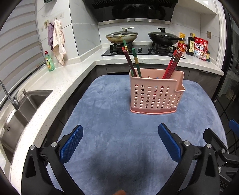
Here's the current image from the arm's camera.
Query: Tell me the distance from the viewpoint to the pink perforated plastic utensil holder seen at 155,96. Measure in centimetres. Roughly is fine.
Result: 27
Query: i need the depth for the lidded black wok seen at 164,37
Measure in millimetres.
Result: 611
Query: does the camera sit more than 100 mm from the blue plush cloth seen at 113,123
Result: Yes
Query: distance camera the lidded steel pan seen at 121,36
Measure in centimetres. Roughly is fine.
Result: 68
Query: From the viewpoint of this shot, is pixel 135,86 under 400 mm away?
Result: Yes
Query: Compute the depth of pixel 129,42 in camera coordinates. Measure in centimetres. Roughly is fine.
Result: 77
